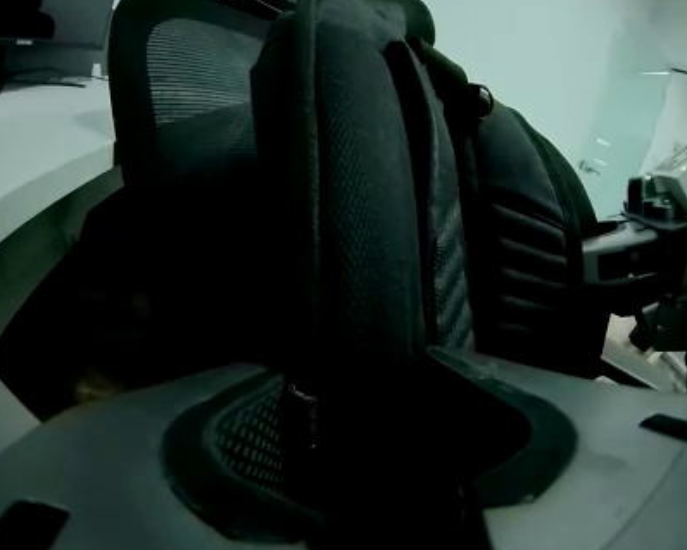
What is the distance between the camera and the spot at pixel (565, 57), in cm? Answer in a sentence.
The distance from the camera to the spot at pixel (565, 57) is 108.0 cm.
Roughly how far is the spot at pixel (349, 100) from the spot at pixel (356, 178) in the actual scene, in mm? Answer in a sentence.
Between the spot at pixel (349, 100) and the spot at pixel (356, 178), the distance is 30 mm.
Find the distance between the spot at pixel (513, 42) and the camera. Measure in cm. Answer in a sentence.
The depth of the spot at pixel (513, 42) is 101.7 cm.
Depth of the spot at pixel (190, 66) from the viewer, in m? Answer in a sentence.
The spot at pixel (190, 66) appears at a camera distance of 0.190 m.
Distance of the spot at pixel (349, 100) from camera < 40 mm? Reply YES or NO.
NO.
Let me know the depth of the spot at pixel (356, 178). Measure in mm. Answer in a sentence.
The range from the camera to the spot at pixel (356, 178) is 83 mm.
